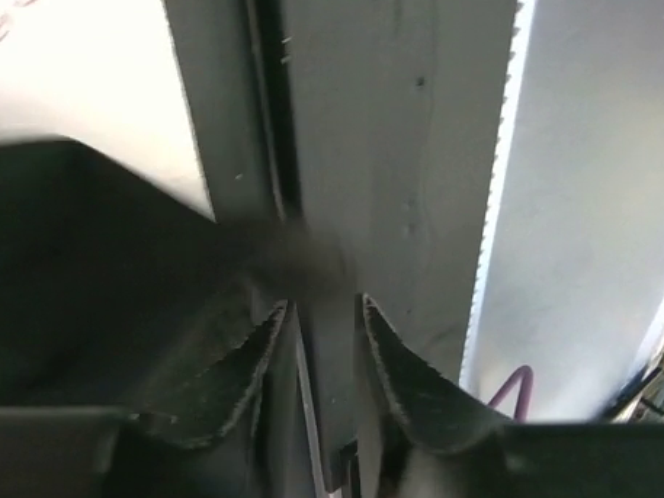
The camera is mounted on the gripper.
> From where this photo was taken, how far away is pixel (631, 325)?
0.622m
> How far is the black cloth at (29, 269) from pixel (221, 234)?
0.067m
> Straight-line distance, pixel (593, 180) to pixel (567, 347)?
0.208m
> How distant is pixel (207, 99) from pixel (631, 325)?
0.589m
